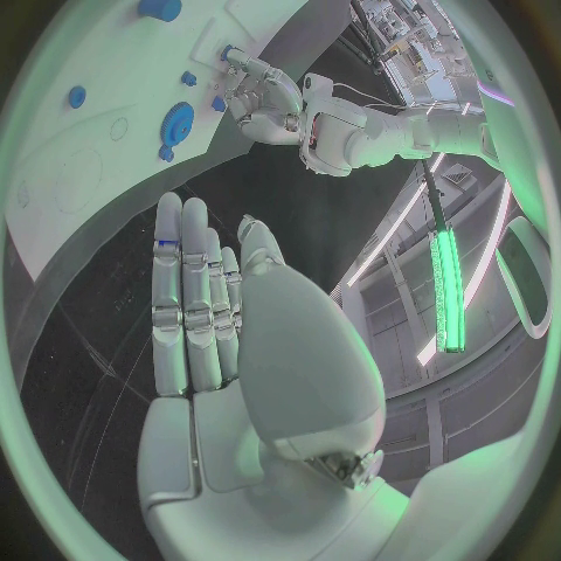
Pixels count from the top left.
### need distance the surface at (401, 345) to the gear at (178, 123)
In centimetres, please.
Just about 310.4 cm.

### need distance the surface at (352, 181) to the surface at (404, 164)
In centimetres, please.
Just about 62.7 cm.

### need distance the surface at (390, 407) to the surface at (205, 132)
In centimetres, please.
Just about 226.1 cm.

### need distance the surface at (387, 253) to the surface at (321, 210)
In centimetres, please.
Just about 193.2 cm.

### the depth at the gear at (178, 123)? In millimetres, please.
Depth: 157 mm.

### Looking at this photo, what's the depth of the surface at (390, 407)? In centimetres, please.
Around 127.3 cm.

